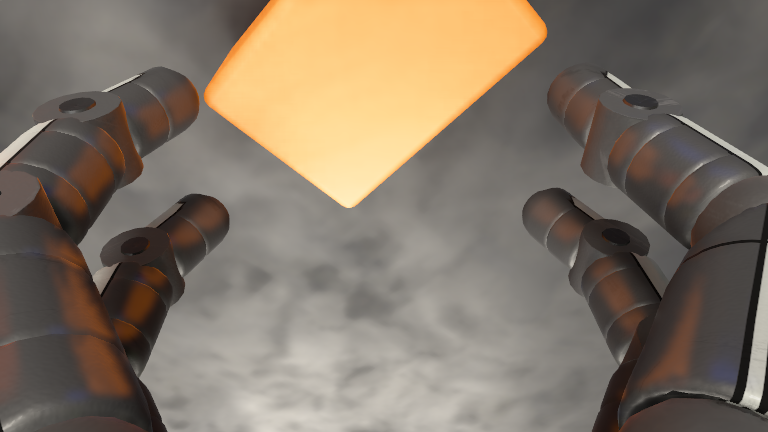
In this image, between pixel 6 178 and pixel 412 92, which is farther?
pixel 412 92

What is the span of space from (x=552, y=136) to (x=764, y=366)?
13.0cm

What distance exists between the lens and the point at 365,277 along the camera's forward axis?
20.6cm

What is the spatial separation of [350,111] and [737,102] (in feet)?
0.433

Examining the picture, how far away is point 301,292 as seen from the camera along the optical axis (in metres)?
0.210

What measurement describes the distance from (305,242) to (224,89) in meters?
0.086

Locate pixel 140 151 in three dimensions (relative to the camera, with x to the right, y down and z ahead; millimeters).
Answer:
(-53, -14, 108)

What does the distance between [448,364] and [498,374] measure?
27mm

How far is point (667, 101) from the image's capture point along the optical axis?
0.102 meters

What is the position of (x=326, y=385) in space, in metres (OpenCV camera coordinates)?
(-0.029, 0.085, 0.250)

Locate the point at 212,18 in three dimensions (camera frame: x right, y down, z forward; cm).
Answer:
(-4.9, -5.7, 14.3)

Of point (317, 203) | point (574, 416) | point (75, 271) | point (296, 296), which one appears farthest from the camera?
point (574, 416)

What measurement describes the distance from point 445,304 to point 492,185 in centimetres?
6.3

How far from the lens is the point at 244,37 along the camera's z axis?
0.124 meters

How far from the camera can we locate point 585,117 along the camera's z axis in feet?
0.355

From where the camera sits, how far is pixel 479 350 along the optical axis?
9.33 inches

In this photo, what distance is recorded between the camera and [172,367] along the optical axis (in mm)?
237

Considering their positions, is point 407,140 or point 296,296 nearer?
point 407,140

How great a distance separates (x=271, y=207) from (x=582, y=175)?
11.4 cm

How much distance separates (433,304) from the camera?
217 millimetres

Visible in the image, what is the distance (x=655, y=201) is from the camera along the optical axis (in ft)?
0.291

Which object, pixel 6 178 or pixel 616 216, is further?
pixel 616 216

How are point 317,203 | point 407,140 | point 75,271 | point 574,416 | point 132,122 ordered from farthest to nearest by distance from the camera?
point 574,416, point 317,203, point 407,140, point 132,122, point 75,271
